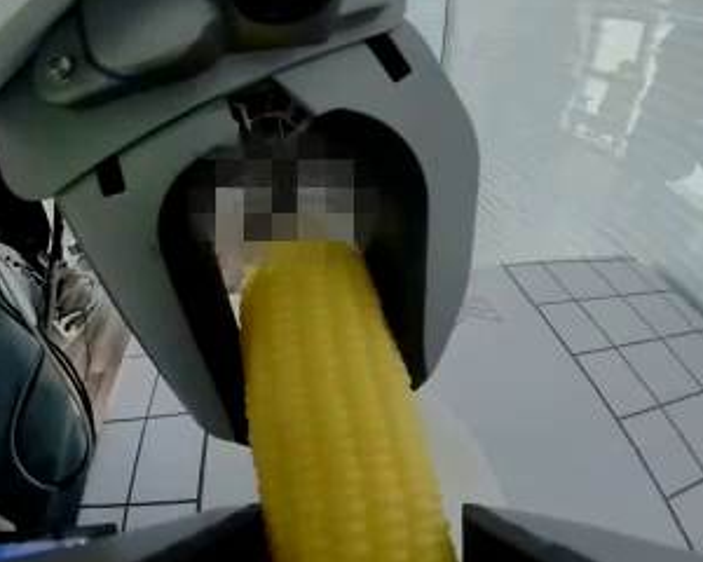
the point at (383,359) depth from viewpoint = 96 millimetres.
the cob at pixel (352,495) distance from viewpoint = 68 millimetres.
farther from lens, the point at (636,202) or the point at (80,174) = The point at (636,202).
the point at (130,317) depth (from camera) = 81 millimetres.
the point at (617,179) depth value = 424 millimetres.
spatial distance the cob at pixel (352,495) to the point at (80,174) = 94 millimetres.
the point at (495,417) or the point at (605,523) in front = The point at (605,523).
